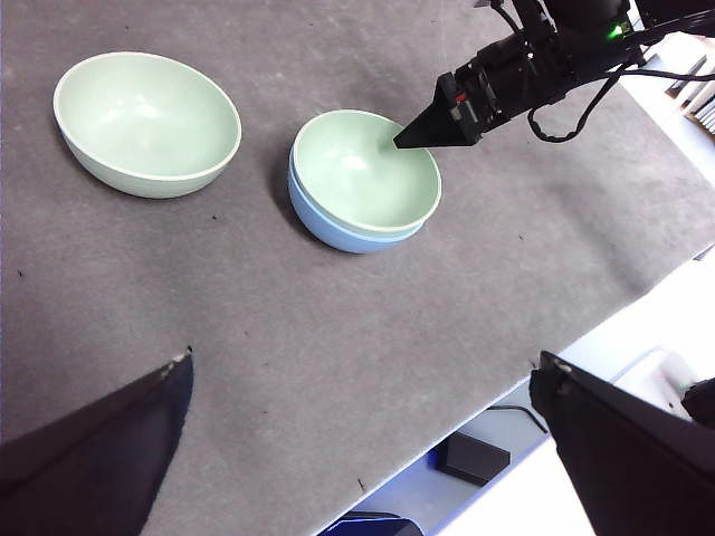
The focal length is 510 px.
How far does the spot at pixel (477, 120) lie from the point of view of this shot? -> 45cm
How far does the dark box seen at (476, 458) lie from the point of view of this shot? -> 132cm
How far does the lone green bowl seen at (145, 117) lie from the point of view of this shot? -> 46cm
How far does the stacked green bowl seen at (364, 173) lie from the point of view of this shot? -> 52cm
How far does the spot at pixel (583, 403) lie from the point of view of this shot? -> 11cm
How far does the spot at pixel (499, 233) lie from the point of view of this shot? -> 59cm
